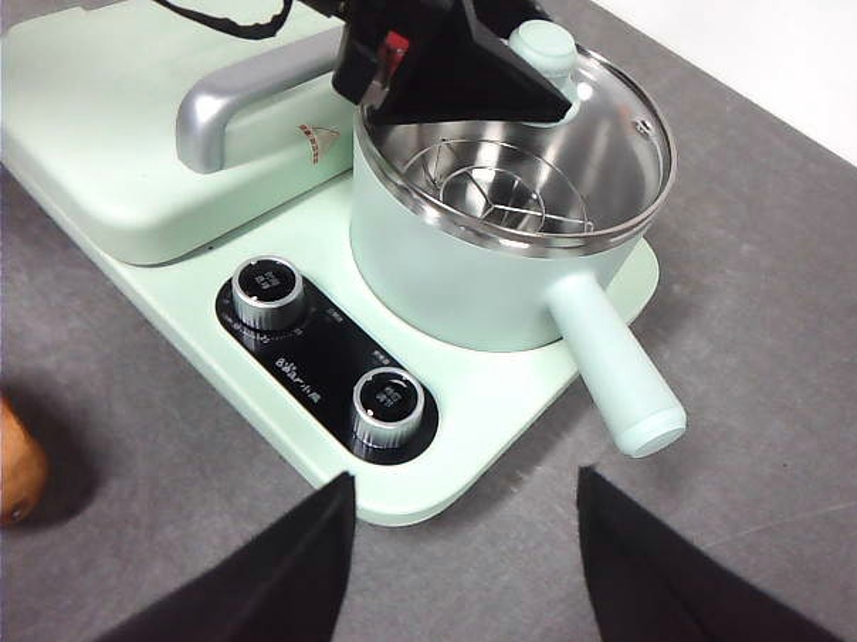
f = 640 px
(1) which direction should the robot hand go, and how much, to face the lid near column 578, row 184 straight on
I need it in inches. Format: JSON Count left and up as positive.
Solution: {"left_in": -2.4, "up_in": 0.9}
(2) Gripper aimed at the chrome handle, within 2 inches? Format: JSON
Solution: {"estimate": false}
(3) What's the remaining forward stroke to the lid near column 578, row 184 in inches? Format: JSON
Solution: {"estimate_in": 10.1}
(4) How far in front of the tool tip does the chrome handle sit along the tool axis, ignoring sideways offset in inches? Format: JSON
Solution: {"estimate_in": 8.8}
